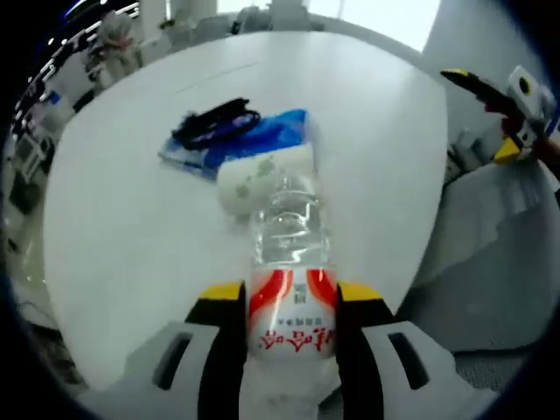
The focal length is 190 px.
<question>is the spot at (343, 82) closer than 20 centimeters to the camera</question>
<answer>No</answer>
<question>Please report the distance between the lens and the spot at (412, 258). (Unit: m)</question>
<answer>0.190 meters</answer>
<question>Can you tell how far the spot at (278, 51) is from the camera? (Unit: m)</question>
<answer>0.524 meters</answer>
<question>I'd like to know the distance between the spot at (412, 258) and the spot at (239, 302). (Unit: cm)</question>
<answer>21.2 centimeters</answer>
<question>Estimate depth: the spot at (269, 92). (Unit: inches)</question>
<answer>13.1 inches</answer>
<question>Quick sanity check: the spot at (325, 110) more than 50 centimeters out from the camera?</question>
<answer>No</answer>
